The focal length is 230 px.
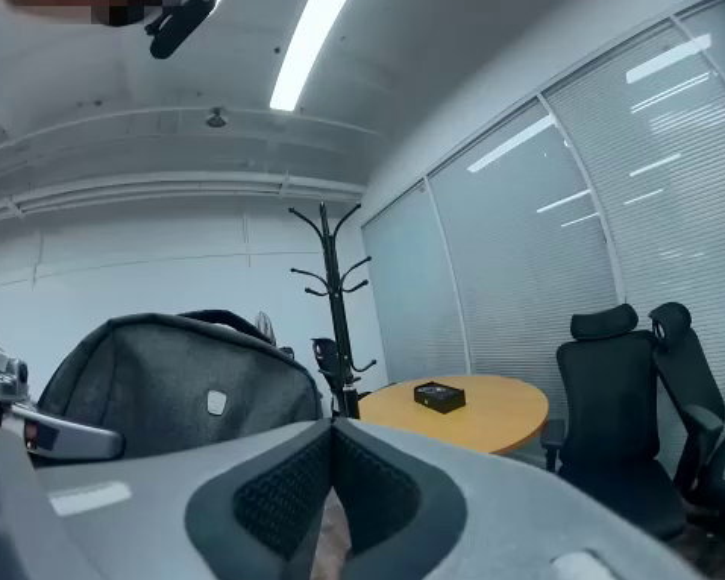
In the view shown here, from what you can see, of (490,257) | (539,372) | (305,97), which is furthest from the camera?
(305,97)

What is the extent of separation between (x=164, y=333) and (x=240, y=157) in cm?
266.0

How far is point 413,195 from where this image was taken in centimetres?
205.5

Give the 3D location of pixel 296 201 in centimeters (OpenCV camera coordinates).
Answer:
(-78.7, -110.2, 266.6)

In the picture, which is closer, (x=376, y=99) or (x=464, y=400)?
(x=464, y=400)

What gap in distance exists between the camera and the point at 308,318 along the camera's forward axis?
2.362 m

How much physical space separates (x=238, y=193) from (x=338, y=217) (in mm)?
1278

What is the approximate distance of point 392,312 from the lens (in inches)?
94.82

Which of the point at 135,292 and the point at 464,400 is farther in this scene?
the point at 135,292

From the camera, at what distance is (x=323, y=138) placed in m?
2.399

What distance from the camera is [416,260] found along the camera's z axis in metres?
2.096

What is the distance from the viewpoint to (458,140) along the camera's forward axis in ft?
5.201

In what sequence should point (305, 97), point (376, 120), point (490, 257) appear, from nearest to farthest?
1. point (490, 257)
2. point (305, 97)
3. point (376, 120)

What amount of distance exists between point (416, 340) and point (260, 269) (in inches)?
68.36

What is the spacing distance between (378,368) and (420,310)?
0.873 m

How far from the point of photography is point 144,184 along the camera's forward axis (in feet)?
4.614

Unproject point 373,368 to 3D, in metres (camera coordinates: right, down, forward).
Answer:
(0.138, 0.868, 2.471)

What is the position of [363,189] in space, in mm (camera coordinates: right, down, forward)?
(24, -1161, 2561)

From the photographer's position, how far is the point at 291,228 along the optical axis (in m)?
2.548

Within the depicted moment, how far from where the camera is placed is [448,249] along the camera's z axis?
1.809 meters

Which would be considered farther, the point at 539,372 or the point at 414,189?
the point at 414,189

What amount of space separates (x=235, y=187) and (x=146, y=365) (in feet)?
7.417

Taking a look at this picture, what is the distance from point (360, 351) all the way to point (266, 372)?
2.246m
